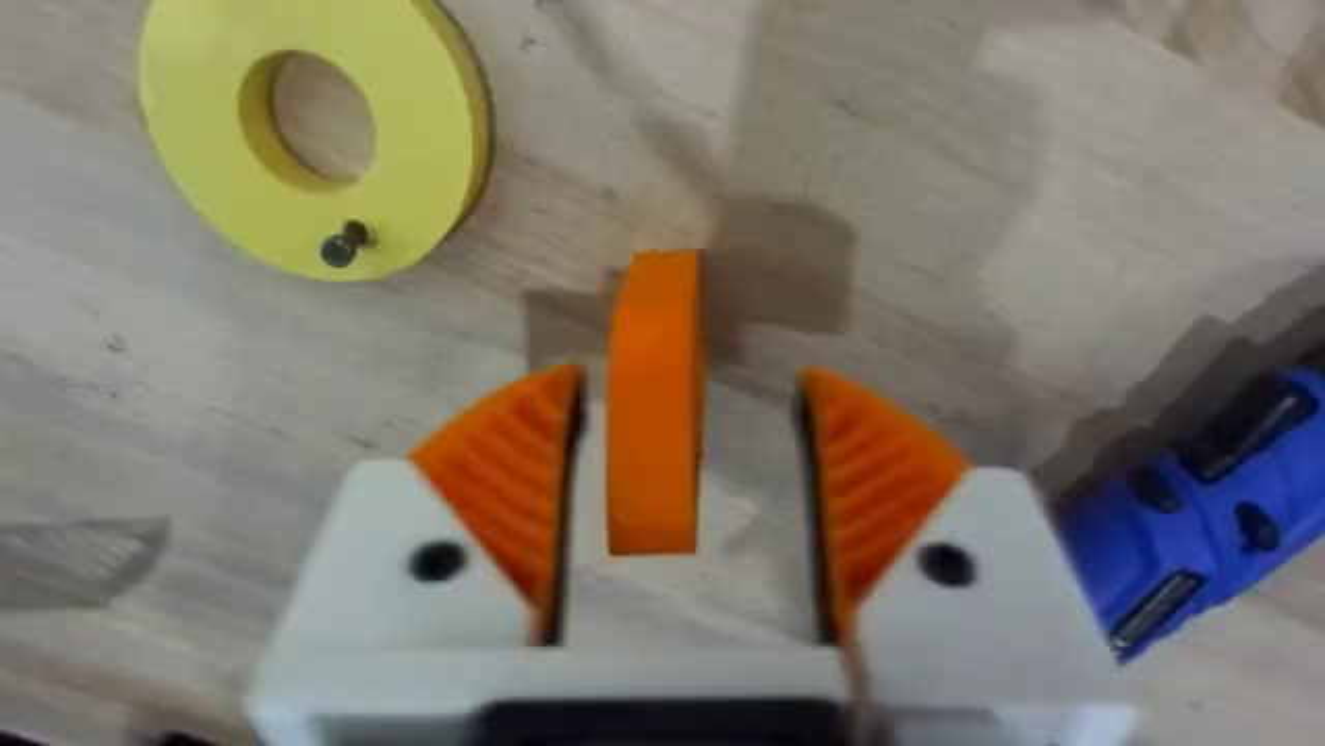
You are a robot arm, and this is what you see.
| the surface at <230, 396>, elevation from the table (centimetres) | 0.0 |
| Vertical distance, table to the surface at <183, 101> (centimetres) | 1.6 |
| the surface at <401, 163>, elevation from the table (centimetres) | 1.6 |
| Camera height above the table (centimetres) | 22.0 |
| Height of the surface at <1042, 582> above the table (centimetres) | 15.0 |
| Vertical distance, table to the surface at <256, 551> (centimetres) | 0.0 |
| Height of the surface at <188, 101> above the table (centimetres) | 1.6 |
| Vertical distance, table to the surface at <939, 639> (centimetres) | 15.9 |
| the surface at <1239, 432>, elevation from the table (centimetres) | 3.0 |
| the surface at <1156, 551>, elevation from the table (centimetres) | 4.0 |
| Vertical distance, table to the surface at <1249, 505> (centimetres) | 3.9 |
